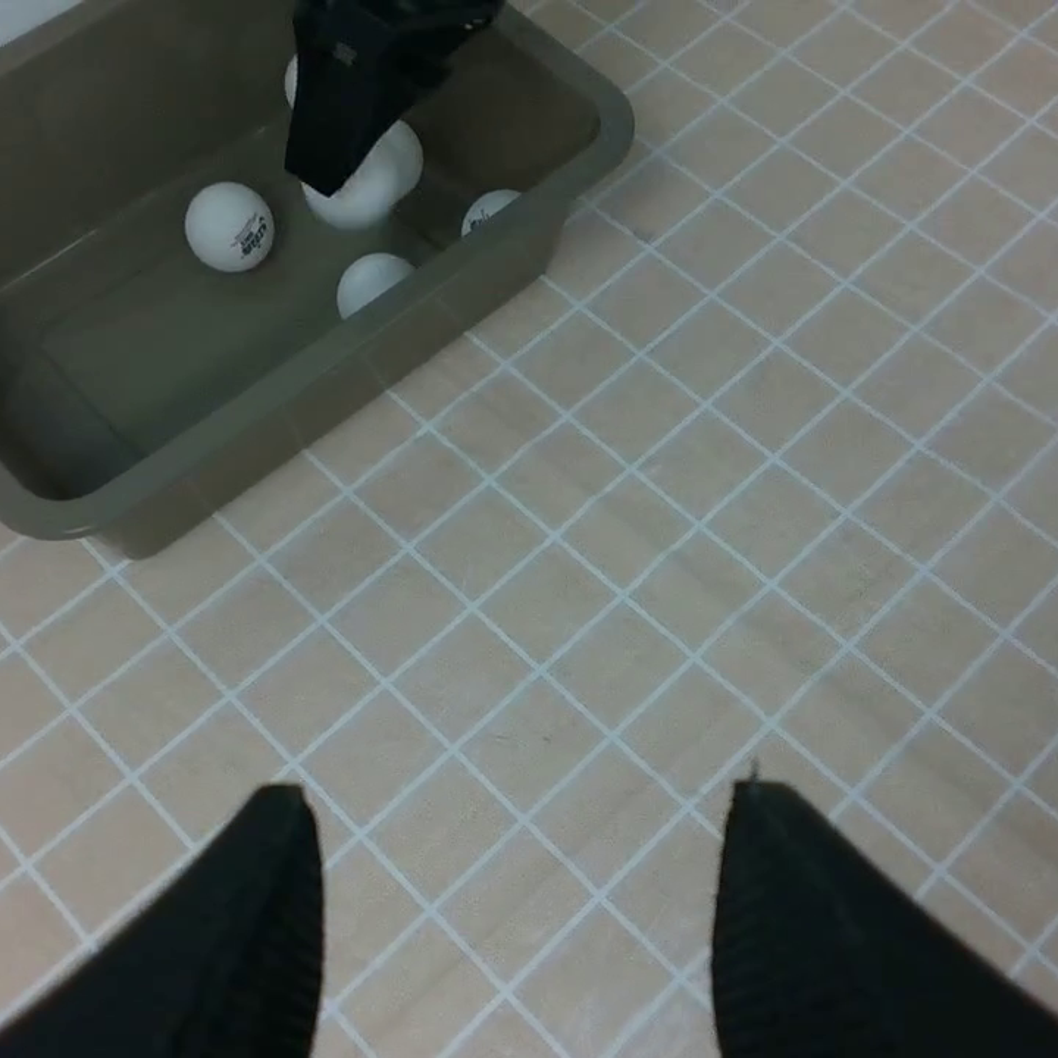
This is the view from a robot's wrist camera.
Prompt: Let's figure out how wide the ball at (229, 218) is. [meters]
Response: 0.040 m

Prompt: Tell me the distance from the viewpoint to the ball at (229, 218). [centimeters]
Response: 59.6 cm

